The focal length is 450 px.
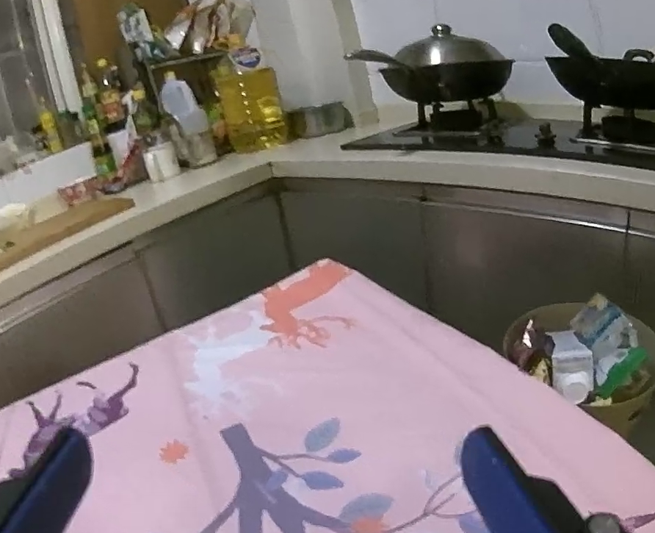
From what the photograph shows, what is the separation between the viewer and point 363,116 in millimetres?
1336

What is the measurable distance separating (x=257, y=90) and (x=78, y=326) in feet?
2.519

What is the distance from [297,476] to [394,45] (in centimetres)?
124.8

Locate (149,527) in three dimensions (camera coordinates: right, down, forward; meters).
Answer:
(-0.142, 0.212, 0.307)

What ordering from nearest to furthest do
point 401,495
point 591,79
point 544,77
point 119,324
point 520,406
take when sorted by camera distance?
point 401,495, point 520,406, point 591,79, point 119,324, point 544,77

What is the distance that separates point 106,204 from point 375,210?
56.3 centimetres

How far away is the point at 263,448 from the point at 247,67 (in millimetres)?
992

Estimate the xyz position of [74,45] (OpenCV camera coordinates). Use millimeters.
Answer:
(-754, -717, 1138)

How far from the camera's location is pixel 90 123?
115.5cm

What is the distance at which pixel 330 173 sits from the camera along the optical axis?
0.911 m

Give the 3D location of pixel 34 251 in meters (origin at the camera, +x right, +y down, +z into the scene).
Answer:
(-0.522, -0.039, 0.698)

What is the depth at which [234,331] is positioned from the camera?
22.54 inches

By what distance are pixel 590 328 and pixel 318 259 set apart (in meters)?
0.663

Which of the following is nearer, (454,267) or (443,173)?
(443,173)

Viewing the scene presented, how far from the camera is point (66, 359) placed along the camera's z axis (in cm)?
70.6

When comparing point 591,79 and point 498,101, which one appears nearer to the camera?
point 591,79

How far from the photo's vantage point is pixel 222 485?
0.346 m

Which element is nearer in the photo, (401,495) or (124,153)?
(401,495)

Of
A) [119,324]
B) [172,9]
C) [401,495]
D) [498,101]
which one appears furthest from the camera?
[172,9]

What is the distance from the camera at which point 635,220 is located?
55.6cm

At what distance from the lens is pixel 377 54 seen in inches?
28.31

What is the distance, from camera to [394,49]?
125.1 centimetres

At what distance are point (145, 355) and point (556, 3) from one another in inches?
46.60
